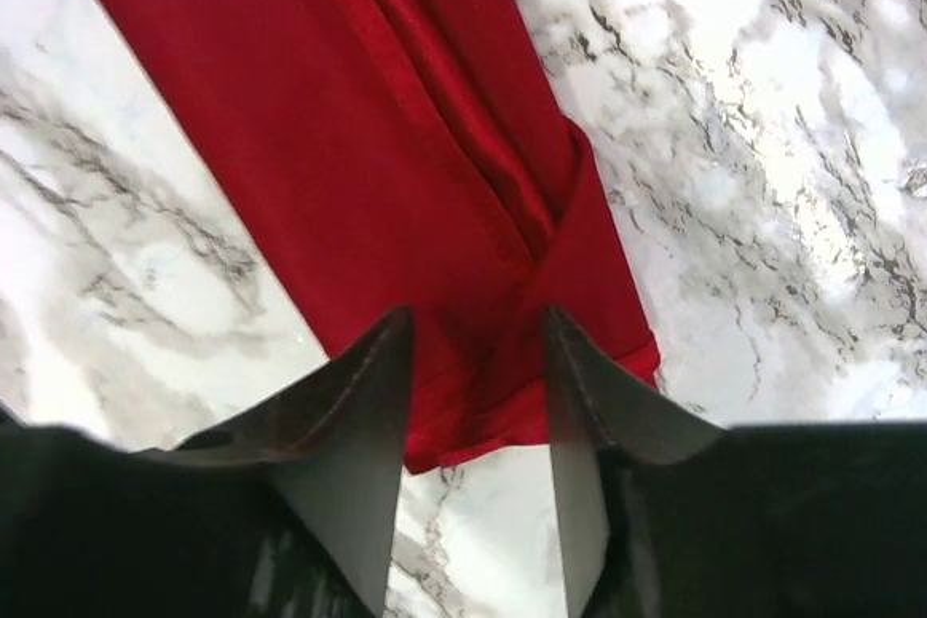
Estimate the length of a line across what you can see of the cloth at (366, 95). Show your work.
Real span ≈ 8.6 cm
Opposite edges: (220, 185), (514, 4)
Span in pixels = √((514 − 220)² + (185 − 4)²) = 345 px
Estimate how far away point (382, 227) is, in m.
0.156
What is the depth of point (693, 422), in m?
0.080
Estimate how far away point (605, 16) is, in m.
0.143
